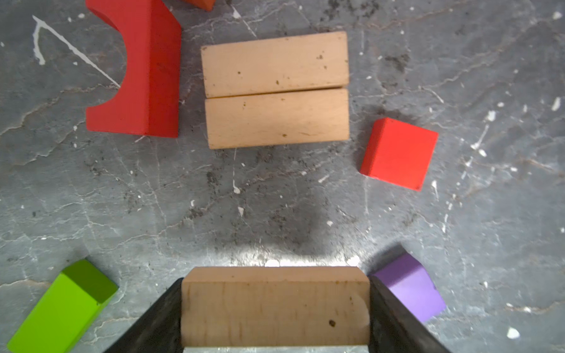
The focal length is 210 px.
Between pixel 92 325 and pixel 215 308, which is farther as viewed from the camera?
pixel 92 325

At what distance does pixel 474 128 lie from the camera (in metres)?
0.13

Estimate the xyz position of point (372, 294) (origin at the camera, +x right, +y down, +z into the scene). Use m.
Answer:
(0.033, 0.041, 0.080)

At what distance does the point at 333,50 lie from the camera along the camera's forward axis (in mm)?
107

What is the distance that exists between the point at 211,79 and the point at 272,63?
0.03 meters

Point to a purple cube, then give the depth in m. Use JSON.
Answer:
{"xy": [411, 287], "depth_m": 0.121}

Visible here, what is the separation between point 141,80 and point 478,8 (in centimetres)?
18.1

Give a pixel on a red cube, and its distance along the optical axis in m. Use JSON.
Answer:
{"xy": [398, 152], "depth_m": 0.113}

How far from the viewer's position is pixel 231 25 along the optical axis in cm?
11.8

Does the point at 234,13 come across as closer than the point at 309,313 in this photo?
No

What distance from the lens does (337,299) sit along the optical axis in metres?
0.09

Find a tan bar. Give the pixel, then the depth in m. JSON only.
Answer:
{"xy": [275, 307], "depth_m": 0.085}

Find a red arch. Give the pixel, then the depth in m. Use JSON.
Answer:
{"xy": [151, 67], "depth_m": 0.095}

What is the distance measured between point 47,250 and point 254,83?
0.544 ft

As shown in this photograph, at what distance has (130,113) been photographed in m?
0.10

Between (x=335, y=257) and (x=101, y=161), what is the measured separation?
154 millimetres

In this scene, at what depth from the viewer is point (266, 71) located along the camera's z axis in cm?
10.8

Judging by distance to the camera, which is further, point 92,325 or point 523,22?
point 92,325

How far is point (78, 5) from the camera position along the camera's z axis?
11.6cm

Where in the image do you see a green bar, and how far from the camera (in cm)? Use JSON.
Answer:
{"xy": [59, 313], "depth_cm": 12.3}

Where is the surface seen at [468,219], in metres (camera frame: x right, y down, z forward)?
(0.113, 0.024, 0.133)

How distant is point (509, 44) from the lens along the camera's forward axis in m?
0.12
